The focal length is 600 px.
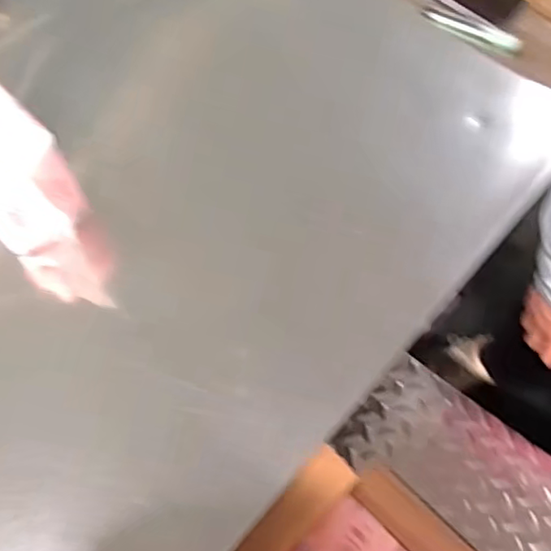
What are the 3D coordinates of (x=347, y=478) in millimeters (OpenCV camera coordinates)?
(73, 201, 586)

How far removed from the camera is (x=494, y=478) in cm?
84.2

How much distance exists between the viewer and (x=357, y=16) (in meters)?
0.805

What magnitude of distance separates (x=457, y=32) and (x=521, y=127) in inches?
6.96

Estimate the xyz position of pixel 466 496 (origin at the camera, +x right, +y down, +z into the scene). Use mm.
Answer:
(276, 317, 839)

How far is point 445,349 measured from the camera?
1.392 m

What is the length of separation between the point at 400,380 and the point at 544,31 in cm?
52.7

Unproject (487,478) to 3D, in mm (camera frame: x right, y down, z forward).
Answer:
(307, 293, 843)

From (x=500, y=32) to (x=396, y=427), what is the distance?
55.2 cm

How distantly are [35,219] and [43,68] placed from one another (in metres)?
0.308

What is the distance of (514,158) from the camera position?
67.8 centimetres

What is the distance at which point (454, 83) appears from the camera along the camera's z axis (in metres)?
0.744

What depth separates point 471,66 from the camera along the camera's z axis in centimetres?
74.7

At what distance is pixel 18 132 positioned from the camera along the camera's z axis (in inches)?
21.61

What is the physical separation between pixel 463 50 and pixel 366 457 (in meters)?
0.573

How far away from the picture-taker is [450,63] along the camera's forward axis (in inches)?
29.73

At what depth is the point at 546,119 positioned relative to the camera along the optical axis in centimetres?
68.1

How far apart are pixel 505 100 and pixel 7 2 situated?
687 mm
